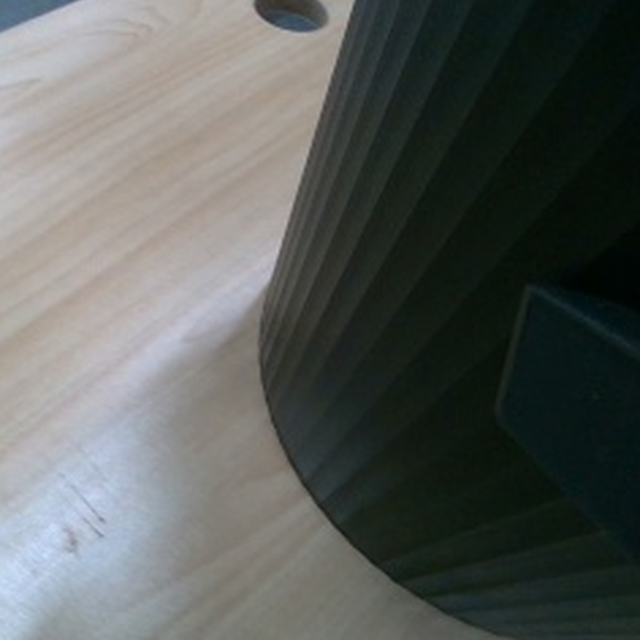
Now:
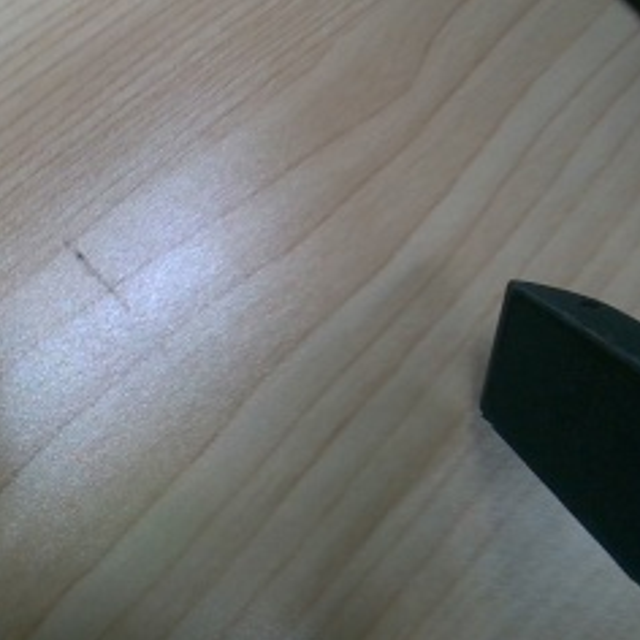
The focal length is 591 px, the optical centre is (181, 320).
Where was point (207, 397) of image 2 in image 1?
out of view
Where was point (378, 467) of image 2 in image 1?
out of view
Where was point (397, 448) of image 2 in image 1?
out of view
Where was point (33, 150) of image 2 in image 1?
out of view
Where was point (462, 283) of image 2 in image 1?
out of view
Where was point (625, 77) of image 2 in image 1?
out of view
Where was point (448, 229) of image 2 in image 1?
out of view
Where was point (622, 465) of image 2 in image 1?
on the gripper
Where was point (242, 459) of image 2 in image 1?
out of view
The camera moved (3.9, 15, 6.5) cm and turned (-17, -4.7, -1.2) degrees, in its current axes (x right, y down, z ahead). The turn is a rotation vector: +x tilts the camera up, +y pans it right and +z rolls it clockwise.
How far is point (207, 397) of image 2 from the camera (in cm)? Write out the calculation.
Match in image 1: out of view, so can't triangulate
Depth ~ 10.2 cm
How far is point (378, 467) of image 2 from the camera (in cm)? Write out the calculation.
Match in image 1: out of view, so can't triangulate
Depth ~ 10.0 cm
